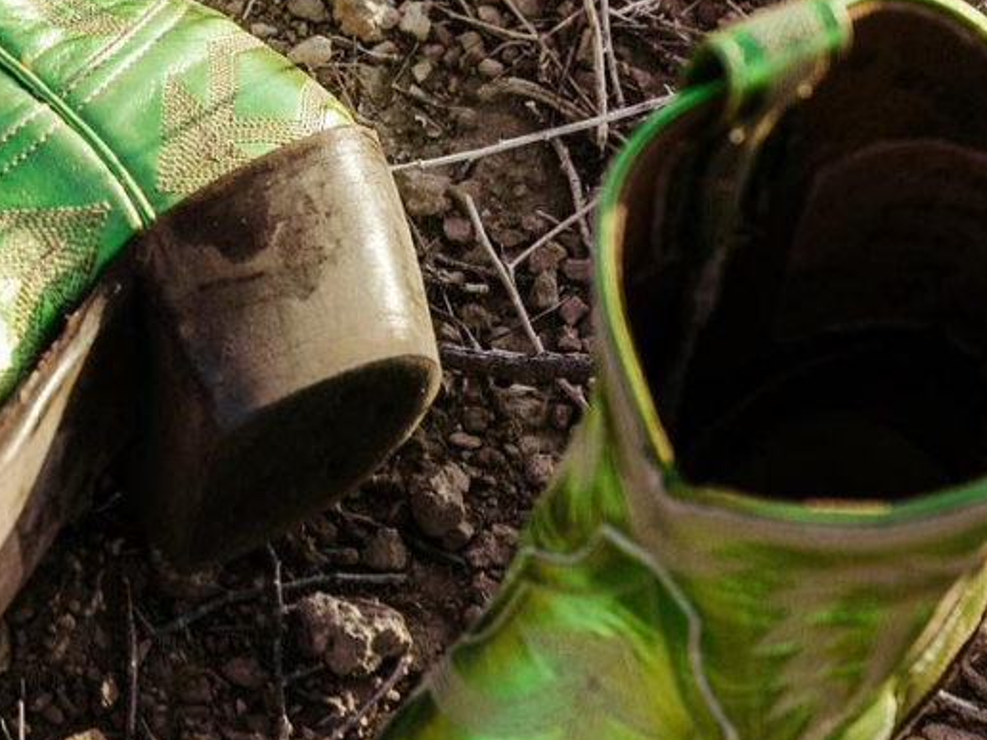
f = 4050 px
Q1. Roughly how long would you say the boot heel is? Give it in cm. Roughly is fine.
A1. Roughly 11 cm.

Q2. Measured side to side, is the boot heel larger than 10 cm? Return a boolean.
A2. False

Q3. How far does the boot heel lie from the point of view of this shot? Give it in cm. Roughly is fine.
A3. Roughly 91 cm.

